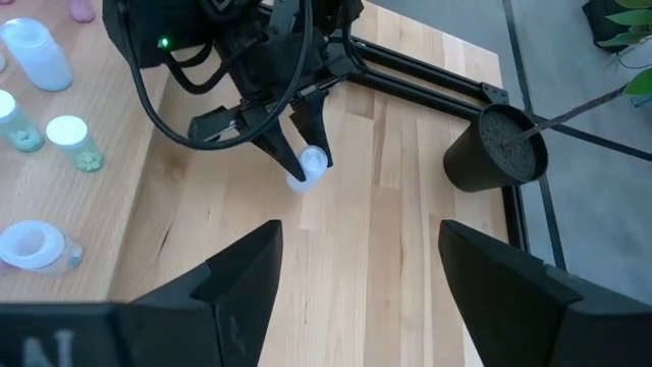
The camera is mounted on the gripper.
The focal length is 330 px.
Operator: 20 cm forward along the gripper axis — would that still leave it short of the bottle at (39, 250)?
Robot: No
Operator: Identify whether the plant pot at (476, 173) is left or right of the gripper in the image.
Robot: Right
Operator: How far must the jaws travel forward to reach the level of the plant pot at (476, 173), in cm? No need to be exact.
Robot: Approximately 35 cm
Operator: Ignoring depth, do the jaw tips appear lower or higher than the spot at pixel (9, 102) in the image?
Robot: Lower
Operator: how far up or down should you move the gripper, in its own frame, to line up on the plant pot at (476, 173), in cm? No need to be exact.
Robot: Down: 10 cm
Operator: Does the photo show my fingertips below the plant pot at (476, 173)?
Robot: Yes
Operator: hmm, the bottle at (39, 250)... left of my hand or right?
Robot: Left
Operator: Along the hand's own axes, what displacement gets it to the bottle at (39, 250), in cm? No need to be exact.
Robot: Left: 22 cm, down: 7 cm, forward: 10 cm
